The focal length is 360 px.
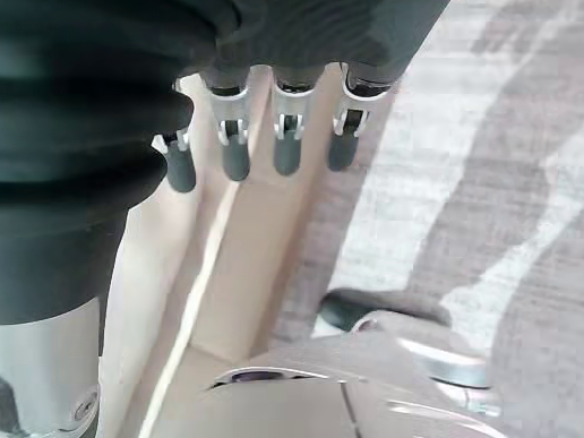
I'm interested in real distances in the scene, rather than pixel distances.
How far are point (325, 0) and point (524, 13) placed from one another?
2.638 feet

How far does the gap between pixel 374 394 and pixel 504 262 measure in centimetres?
60.0

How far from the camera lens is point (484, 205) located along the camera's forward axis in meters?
0.659

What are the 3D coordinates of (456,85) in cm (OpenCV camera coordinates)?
(29.2, -23.9, 70.0)

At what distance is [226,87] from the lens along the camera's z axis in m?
0.128

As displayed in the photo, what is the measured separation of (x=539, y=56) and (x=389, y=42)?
0.746 meters

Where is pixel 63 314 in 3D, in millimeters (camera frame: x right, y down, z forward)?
(-37, 16, 55)

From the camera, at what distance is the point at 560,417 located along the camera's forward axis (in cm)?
58.9

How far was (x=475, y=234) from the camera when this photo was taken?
0.652 meters

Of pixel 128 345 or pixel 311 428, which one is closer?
pixel 311 428

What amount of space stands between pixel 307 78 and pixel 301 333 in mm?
616

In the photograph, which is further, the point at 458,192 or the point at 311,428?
the point at 458,192

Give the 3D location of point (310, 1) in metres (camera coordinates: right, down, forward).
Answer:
(0.003, -0.043, 0.074)

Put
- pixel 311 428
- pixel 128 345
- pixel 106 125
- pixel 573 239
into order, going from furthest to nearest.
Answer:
pixel 573 239, pixel 128 345, pixel 311 428, pixel 106 125

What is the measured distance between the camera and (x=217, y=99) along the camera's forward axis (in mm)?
137

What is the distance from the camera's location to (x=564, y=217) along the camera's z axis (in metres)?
0.634

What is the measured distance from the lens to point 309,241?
0.698 meters

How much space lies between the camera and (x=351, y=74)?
0.367 ft

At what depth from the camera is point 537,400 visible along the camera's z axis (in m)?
0.598

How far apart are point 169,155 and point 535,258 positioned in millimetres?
666

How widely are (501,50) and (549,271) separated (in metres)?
0.389

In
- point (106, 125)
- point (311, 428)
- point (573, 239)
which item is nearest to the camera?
point (106, 125)

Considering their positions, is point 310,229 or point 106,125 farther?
point 310,229
